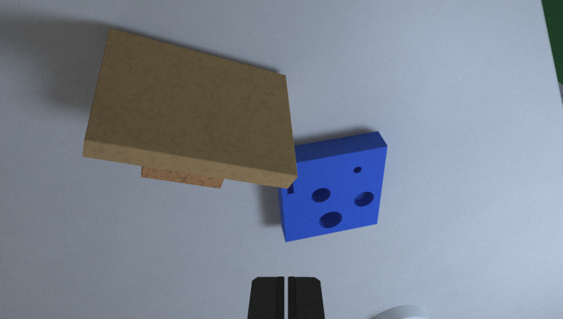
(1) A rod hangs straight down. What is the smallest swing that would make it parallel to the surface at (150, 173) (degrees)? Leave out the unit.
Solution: 90
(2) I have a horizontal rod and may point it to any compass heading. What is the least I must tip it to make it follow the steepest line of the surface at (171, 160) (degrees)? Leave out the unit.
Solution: 17
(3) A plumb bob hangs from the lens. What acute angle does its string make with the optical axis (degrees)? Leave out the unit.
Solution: 41
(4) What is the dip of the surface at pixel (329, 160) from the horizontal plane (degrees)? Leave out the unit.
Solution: 1
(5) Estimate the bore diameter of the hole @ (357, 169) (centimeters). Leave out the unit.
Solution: 0.7
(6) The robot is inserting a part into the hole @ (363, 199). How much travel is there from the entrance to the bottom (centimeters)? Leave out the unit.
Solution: 0.8
